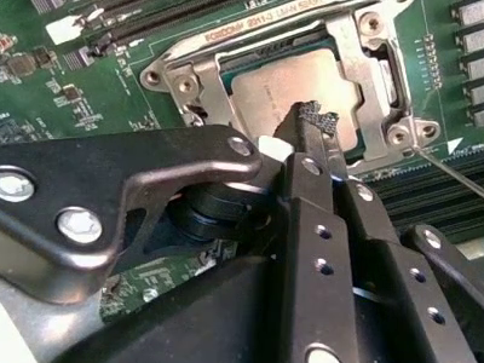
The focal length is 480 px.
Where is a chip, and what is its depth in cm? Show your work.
Position in the image: (268, 88)
Opposite edges: (232, 90), (360, 101)
Span in the image = sqrt((360 - 232)^2 + (101 - 90)^2) = 128 px
Actual span: about 4.7 cm
Distance from the camera = focal length * actual span / span in the image = 480 * 4.7 / 128 = 17.6 cm
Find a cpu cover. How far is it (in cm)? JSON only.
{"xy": [368, 28], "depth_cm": 16.4}
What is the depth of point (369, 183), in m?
0.20
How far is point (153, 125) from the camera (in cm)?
19.0
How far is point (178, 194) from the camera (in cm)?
10.8
